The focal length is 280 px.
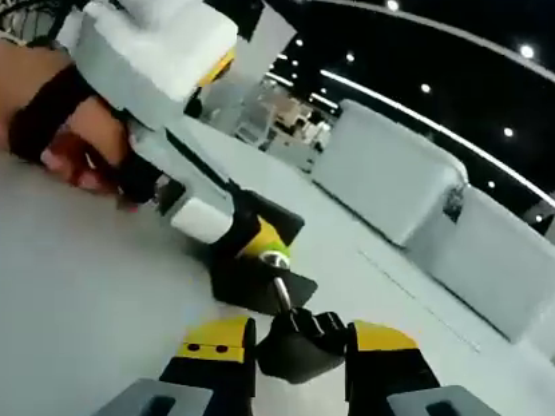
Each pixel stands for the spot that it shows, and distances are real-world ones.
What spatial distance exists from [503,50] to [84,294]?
10.451 ft

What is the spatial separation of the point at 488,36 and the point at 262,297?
131.50 inches

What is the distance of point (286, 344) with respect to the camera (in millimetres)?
106

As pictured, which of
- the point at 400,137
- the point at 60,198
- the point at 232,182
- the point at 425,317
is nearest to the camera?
the point at 60,198

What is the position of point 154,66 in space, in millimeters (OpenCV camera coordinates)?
(-55, -60, 103)

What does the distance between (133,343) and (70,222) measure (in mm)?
74

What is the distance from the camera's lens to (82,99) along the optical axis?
0.344 ft

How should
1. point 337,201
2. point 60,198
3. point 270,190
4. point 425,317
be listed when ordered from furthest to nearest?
1. point 337,201
2. point 270,190
3. point 425,317
4. point 60,198

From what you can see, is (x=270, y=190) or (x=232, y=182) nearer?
(x=232, y=182)

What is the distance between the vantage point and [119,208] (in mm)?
163

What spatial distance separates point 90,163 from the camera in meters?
0.146

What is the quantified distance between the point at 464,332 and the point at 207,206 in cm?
43.8

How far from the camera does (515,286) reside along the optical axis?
473 millimetres

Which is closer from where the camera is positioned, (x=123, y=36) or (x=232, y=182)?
(x=123, y=36)

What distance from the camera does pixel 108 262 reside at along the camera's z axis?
120mm

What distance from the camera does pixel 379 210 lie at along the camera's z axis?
731 mm

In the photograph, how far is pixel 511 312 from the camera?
0.471m

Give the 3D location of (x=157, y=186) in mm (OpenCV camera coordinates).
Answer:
(-64, -10, 140)

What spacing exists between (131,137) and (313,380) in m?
0.150

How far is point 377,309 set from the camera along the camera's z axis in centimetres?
26.3

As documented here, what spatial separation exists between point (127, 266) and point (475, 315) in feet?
2.250

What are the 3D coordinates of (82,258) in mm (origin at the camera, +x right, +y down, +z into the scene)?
(-92, 26, 108)

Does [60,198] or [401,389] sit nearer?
[401,389]
